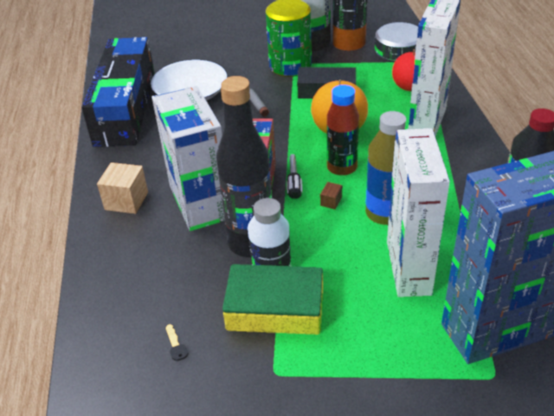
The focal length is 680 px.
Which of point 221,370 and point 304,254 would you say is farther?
point 304,254

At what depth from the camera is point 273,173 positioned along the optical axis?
95.2 cm

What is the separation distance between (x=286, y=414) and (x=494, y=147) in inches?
20.62

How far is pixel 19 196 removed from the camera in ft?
6.52

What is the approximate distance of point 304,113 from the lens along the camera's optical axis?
1073 mm

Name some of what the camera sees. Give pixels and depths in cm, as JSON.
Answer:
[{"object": "box", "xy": [119, 93], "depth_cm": 101.0}, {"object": "can", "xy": [288, 36], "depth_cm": 110.5}, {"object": "bottle", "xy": [269, 235], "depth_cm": 76.2}, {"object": "block", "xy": [331, 195], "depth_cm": 88.8}]

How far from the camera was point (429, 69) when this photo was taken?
92.2 centimetres

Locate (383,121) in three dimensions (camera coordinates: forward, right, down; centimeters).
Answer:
(79.3, 12.5, -10.1)

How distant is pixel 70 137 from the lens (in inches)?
86.52

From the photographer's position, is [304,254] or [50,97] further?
[50,97]

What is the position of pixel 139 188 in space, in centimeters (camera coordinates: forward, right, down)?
(91.9, -18.6, -2.6)

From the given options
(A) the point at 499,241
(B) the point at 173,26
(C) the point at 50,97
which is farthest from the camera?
(C) the point at 50,97

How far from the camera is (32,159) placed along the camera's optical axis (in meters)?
2.12

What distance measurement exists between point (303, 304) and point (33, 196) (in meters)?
1.46

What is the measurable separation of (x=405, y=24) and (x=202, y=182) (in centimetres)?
56.6

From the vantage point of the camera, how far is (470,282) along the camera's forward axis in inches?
25.85

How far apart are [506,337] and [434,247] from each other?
118mm

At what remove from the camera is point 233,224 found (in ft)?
2.67
